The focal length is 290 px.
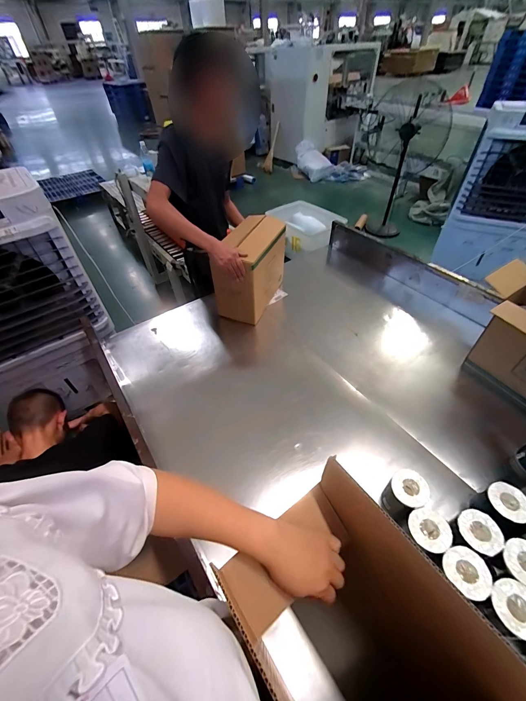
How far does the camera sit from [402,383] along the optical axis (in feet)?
3.686

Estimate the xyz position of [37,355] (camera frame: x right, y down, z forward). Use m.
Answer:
(-1.043, 0.022, 1.338)

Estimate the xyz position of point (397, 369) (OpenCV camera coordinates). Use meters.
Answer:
(0.539, 0.077, 1.158)

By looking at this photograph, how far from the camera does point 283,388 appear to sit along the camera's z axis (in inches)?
42.39

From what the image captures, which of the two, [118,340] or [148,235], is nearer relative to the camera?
[118,340]

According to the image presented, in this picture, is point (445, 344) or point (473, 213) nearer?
point (445, 344)

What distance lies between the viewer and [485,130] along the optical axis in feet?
5.832

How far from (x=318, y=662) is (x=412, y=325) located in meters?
1.154

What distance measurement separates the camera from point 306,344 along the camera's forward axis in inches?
49.32

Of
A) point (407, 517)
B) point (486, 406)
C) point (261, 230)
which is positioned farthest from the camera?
point (261, 230)

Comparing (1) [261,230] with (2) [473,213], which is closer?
(1) [261,230]

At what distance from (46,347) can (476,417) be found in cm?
179.7

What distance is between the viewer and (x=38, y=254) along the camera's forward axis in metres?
1.137

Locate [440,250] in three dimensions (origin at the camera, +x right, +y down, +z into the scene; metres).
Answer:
(1.421, -0.803, 2.322)

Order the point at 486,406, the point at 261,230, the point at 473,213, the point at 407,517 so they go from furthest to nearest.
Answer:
the point at 473,213 > the point at 261,230 > the point at 486,406 > the point at 407,517

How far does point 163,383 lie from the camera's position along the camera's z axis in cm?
116.3

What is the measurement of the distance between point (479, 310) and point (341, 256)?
2.671ft

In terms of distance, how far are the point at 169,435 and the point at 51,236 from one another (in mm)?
888

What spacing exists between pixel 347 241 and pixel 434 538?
1496 mm

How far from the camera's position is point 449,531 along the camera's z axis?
67.5 centimetres

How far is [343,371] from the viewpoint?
1135mm

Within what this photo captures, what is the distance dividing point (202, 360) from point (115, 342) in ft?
1.300

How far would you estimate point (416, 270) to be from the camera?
1.410m
